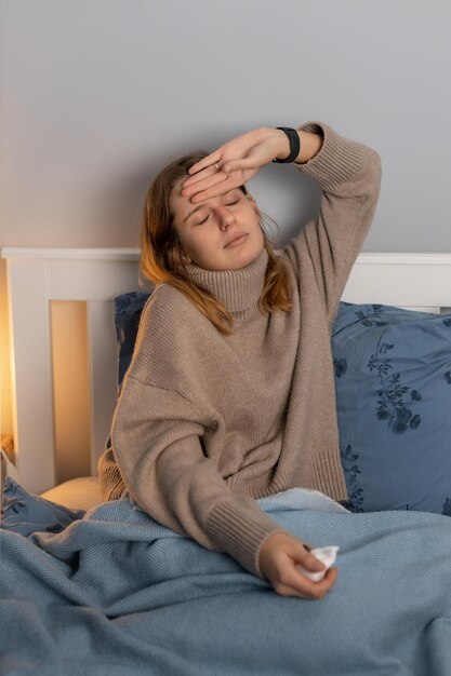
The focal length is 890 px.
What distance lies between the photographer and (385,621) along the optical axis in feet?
3.65

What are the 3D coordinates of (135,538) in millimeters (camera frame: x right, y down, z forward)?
(-126, 281, 1255)

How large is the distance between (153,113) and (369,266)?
1.65ft

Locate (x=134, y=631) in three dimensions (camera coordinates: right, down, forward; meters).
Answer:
(-0.11, 0.36, 1.11)

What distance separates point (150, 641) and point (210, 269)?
0.59 metres

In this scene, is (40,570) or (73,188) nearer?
(40,570)

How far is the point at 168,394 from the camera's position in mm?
1353

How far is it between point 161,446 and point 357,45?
2.72ft

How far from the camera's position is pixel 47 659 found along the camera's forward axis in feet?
3.48

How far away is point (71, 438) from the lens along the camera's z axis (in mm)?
1899

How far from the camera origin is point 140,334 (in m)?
1.43

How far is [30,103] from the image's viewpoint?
1.74 meters

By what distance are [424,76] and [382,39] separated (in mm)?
101

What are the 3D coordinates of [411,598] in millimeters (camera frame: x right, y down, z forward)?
(239, 335, 1147)

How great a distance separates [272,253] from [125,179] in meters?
0.39

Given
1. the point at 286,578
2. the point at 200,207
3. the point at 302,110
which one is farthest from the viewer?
the point at 302,110

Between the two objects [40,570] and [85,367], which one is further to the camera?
[85,367]

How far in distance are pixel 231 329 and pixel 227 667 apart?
0.56 meters

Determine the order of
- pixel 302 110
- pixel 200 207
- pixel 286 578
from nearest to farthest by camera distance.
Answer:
pixel 286 578 < pixel 200 207 < pixel 302 110

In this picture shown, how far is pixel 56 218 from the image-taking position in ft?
5.84

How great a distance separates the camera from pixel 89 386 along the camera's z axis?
183 cm

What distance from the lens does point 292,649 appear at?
1.06m

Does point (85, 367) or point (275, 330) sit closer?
point (275, 330)
